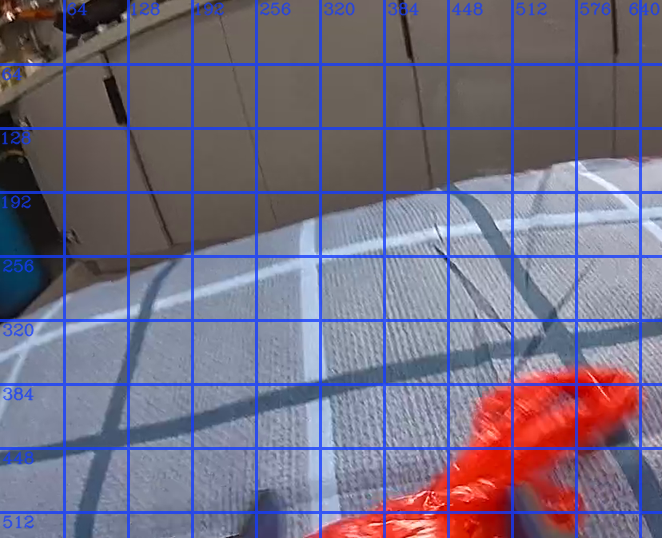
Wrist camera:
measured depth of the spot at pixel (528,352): 186mm.
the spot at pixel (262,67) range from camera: 1114mm.
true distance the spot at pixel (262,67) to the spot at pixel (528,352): 1093mm.
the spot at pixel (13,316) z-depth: 1488mm.
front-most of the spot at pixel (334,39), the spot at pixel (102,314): The spot at pixel (102,314).
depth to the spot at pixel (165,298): 298mm.
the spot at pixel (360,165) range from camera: 1176mm.
